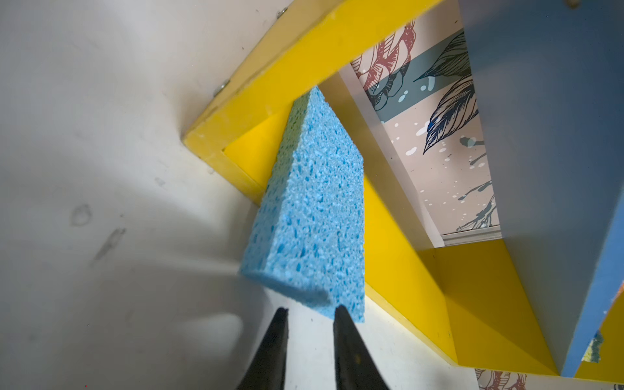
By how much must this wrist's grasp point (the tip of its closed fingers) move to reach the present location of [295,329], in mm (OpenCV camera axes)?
(-8, 17, 19)

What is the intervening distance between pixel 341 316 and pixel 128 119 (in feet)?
0.340

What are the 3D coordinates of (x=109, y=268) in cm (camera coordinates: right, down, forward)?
(-5.9, 2.1, 6.3)

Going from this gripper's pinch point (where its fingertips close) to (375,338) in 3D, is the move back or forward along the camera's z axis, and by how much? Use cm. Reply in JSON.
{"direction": "forward", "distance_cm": 8.7}

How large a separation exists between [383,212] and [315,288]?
6.98 inches

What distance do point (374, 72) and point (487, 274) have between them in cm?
40.9

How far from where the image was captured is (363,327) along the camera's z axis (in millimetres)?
171

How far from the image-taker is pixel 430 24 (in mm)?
354

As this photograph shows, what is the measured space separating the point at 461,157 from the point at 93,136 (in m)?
0.662

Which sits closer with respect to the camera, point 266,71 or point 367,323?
point 266,71

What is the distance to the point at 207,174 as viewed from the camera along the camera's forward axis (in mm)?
96

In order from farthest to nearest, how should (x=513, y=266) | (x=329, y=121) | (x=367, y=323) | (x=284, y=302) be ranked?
(x=513, y=266)
(x=367, y=323)
(x=329, y=121)
(x=284, y=302)

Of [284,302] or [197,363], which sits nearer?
[197,363]

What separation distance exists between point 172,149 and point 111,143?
0.018 meters

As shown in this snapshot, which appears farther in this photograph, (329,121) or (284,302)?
(329,121)

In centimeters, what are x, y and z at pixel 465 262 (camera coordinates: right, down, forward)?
(30.8, 13.4, 43.5)

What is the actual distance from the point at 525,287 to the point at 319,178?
43.6 cm

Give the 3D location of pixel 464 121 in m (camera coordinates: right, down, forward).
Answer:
(0.336, -0.141, 0.479)

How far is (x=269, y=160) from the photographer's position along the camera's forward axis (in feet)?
0.373

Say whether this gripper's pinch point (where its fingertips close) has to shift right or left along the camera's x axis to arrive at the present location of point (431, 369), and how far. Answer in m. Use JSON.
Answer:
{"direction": "right", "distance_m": 0.155}

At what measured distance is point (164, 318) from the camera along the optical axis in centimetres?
7.1

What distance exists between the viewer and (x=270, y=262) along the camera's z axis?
78mm

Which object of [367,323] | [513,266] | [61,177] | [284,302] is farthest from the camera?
[513,266]

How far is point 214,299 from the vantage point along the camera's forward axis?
8.5 centimetres

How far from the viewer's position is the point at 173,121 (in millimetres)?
90

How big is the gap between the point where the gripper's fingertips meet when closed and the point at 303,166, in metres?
0.063

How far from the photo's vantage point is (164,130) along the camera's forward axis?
86mm
